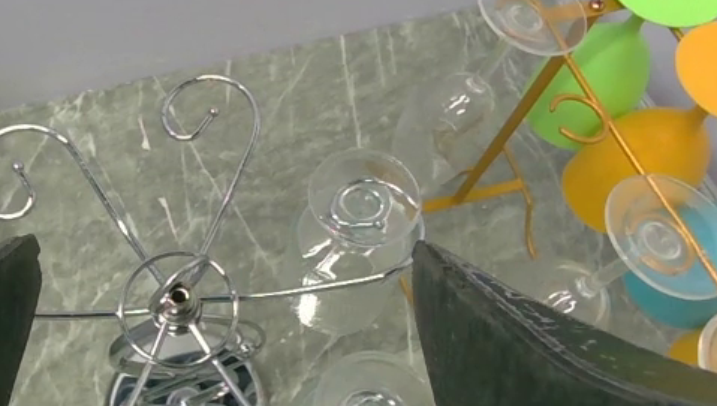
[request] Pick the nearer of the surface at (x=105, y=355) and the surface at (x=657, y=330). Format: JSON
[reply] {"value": "surface at (x=105, y=355)"}
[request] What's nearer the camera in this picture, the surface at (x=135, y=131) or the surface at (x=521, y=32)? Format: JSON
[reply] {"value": "surface at (x=521, y=32)"}
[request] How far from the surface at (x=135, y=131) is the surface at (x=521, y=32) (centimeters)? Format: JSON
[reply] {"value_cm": 45.3}
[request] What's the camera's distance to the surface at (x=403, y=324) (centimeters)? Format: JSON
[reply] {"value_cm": 66.4}
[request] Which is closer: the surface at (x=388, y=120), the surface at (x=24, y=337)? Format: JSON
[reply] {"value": "surface at (x=24, y=337)"}
